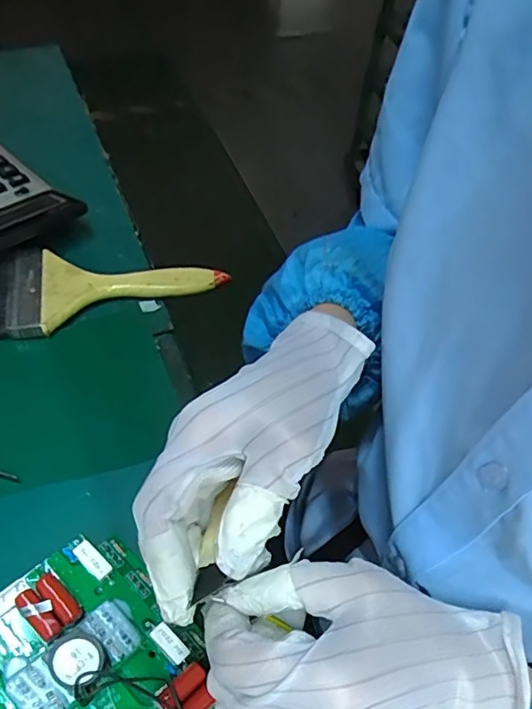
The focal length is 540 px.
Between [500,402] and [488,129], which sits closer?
[500,402]

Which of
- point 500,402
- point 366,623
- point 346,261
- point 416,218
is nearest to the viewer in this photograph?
point 366,623

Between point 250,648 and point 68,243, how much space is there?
41.1 cm

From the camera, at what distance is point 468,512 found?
0.741 ft

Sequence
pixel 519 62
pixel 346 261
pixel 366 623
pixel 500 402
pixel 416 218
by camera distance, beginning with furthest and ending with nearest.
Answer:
pixel 346 261 → pixel 416 218 → pixel 519 62 → pixel 500 402 → pixel 366 623

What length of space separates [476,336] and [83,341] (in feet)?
1.034

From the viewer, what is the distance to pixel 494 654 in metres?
0.202

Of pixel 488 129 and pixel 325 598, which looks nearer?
pixel 325 598

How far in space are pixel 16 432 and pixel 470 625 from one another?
1.052ft

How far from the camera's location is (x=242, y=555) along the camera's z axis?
21.5 centimetres

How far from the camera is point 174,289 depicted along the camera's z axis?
1.557 ft

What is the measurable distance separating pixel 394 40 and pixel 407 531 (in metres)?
1.697

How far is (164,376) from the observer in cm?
42.8

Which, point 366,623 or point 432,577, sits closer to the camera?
point 366,623

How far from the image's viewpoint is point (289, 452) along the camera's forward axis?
219mm

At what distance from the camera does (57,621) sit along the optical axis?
233mm

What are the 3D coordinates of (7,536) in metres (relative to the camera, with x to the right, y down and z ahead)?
(-0.166, 0.118, 0.320)

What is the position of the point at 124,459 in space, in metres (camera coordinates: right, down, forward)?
(-0.099, 0.076, 0.368)

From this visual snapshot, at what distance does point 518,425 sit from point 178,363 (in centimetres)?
29.3

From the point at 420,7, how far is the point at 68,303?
0.966ft

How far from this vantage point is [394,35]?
1.676m

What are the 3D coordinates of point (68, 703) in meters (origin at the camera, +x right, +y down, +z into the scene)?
(-0.096, 0.169, 0.223)

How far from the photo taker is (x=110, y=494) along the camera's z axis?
34.5 centimetres
